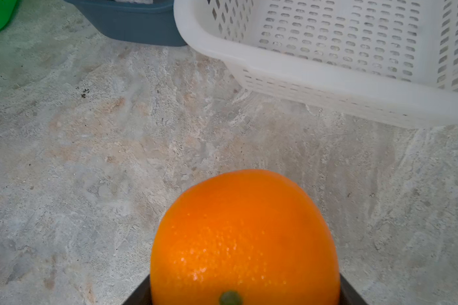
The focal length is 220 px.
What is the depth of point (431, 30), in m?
0.244
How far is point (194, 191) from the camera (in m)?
0.081
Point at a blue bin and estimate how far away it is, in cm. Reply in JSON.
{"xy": [143, 24], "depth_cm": 22.6}
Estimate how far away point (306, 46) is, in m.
0.252
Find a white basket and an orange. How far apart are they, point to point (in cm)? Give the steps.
White basket: pixel (316, 21), depth ≈ 25.8 cm
Orange: pixel (244, 274), depth ≈ 6.5 cm
Gap in the image plane ≈ 19.7 cm
Depth gap = 25.8 - 6.5 = 19.3 cm
Distance = sqrt(gap in the image plane^2 + depth gap^2) = sqrt(19.7^2 + 19.3^2) = 27.6 cm
